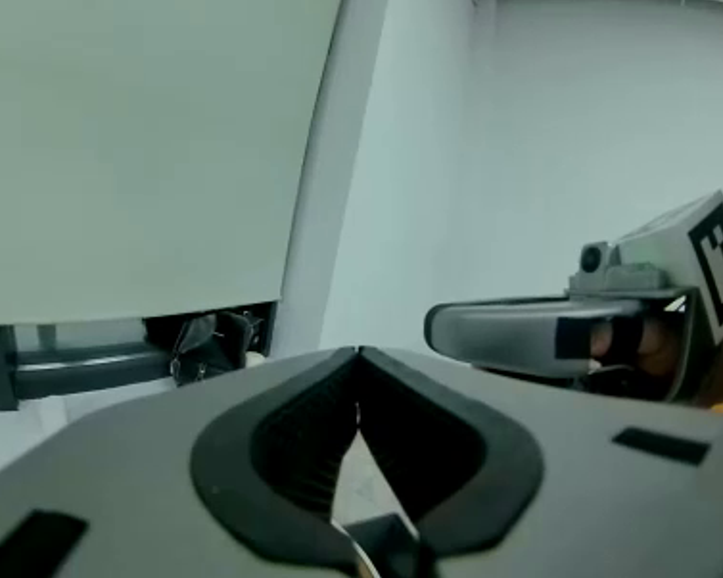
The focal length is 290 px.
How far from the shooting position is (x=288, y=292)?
1.097 m

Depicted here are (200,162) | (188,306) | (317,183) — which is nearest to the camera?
(200,162)

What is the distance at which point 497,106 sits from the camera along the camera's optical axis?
1432mm

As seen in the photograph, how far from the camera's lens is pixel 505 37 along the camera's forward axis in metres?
1.285

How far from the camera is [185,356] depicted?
0.834 metres

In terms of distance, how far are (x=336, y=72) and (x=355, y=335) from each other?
1036 millimetres

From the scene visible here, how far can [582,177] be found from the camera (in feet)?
4.232

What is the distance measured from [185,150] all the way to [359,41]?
71.9 centimetres

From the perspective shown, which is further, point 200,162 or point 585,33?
point 585,33

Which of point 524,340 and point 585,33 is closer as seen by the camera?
point 524,340

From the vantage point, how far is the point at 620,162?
1160 millimetres

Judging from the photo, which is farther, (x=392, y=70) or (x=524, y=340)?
(x=392, y=70)

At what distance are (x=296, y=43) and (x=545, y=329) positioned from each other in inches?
41.06

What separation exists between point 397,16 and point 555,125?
1127mm

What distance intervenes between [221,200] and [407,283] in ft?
3.203

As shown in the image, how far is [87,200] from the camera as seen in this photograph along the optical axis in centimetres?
47.5

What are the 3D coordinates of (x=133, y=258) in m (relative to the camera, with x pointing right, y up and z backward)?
(-0.566, 0.047, -0.613)

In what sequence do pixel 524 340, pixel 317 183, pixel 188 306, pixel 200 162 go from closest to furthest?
pixel 524 340, pixel 200 162, pixel 188 306, pixel 317 183

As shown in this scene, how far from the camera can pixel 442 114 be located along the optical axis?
1267 millimetres

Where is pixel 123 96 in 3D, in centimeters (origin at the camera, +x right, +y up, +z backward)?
(-54.0, 39.1, -43.5)

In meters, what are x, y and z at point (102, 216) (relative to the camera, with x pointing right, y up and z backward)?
(-0.593, 0.131, -0.516)

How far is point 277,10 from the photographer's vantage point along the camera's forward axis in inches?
23.64

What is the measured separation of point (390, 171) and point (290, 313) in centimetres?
66.6
